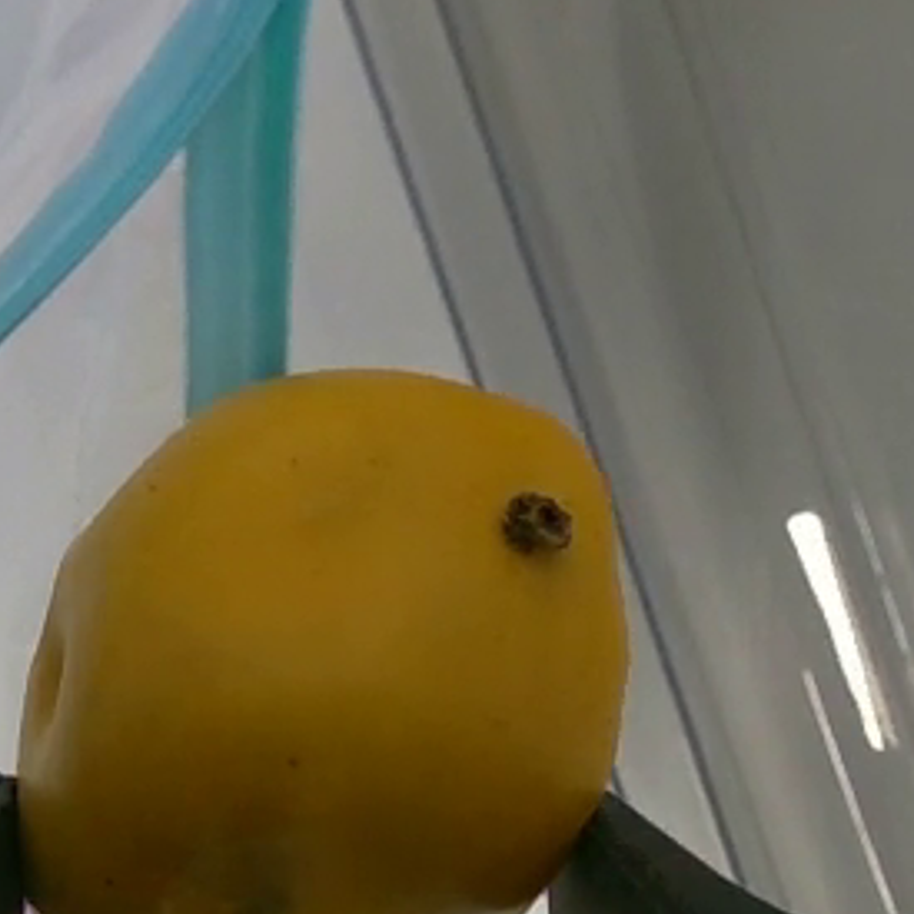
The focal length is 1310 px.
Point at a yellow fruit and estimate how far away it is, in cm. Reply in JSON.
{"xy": [317, 729], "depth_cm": 10.9}
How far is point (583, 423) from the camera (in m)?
0.302
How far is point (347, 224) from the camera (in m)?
0.309
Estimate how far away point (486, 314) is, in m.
0.304
